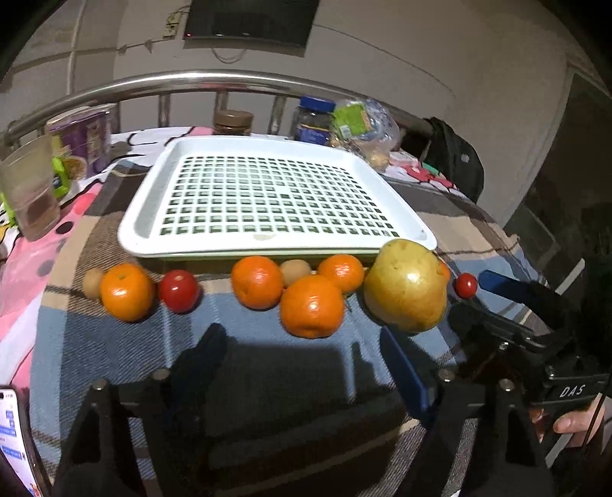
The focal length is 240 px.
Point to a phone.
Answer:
(13, 439)

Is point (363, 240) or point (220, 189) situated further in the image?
point (220, 189)

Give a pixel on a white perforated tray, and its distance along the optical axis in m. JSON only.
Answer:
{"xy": [145, 229], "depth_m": 0.169}

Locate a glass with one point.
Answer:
[28, 190]

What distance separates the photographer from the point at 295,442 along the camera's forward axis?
0.108 metres

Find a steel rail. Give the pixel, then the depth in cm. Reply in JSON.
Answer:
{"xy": [191, 80], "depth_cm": 36.2}

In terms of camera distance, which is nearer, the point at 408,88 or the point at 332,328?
the point at 332,328

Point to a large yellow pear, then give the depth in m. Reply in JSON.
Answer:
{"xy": [405, 285], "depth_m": 0.147}

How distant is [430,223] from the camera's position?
347 mm

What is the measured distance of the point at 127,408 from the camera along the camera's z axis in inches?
2.11

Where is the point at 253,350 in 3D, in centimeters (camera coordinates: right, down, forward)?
(-3.3, 5.8, 14.6)

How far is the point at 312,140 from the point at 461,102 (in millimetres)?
2131

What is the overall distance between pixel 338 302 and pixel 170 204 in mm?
192

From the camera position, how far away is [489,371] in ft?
0.549

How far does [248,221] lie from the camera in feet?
0.718

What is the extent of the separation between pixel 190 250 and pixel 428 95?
2226mm

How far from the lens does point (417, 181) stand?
521 mm

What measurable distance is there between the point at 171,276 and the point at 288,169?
24.7 centimetres

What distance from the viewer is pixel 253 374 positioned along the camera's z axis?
0.135 m

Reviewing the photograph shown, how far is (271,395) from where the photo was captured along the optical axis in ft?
0.417

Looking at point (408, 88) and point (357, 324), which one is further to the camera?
point (408, 88)

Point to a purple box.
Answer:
(82, 143)

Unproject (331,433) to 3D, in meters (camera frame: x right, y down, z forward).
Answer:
(0.018, 0.104, 0.116)
